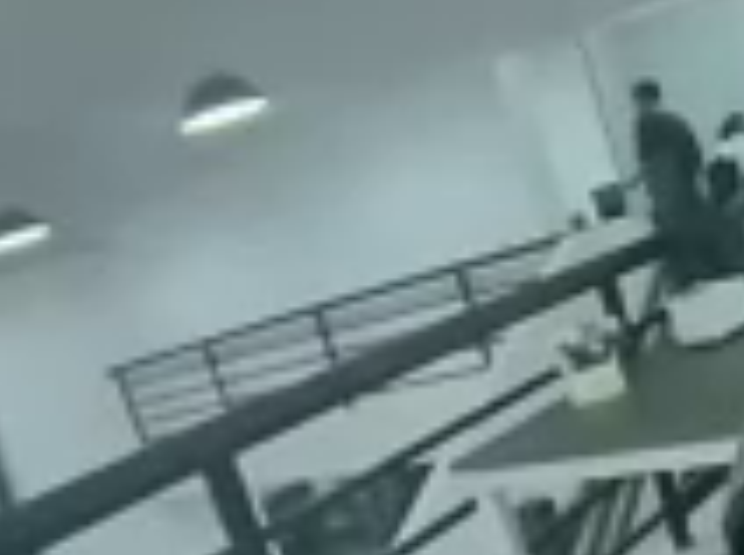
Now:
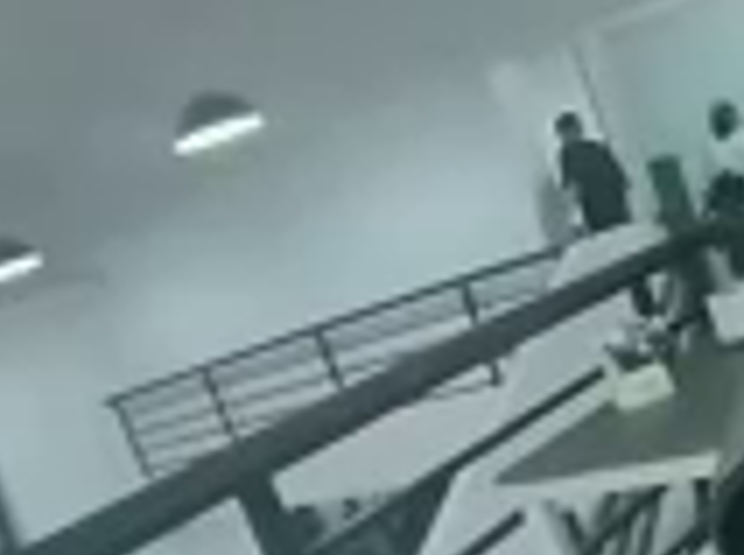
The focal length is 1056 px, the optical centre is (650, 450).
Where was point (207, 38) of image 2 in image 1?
[215, 24]
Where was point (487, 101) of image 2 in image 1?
[493, 93]
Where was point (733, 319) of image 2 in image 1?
[694, 322]
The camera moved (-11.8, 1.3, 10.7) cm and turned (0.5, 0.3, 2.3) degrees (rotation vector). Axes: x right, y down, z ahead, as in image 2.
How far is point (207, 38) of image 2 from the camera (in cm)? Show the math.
Match in image 1: (215, 24)
Lens distortion: too large to triangulate
Estimated depth ≈ 519.8 cm
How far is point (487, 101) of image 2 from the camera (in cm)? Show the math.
Match in image 1: (493, 93)
Lens distortion: too large to triangulate
Estimated depth ≈ 554.5 cm
